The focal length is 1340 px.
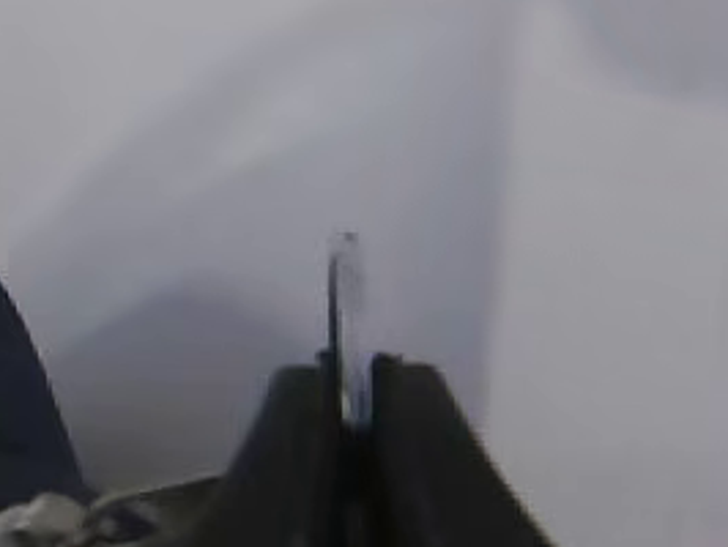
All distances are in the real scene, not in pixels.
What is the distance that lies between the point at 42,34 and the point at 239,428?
9.1 centimetres

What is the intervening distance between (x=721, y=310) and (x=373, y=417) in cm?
11.8

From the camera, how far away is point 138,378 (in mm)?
249

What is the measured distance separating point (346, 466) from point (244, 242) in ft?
0.463

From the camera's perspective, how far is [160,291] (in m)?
0.249

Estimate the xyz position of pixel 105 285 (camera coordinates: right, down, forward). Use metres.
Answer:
(-0.049, 0.002, 0.254)

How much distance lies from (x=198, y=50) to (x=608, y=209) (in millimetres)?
85

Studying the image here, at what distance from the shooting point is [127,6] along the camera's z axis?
0.260m

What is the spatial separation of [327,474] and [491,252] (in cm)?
13.2

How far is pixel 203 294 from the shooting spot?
0.246 meters

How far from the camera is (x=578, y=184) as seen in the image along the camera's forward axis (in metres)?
0.222

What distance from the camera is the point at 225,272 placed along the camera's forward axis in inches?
9.63

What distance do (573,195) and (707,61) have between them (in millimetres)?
31

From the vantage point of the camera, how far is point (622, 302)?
8.54 inches

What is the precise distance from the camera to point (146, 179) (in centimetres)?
25.4

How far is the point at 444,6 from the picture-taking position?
0.771 feet

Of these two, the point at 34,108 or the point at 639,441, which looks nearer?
the point at 639,441

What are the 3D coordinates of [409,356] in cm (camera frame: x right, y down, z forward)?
(0.8, 1.4, 22.9)

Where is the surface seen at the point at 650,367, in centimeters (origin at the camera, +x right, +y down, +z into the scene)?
(4.5, 1.5, 21.4)
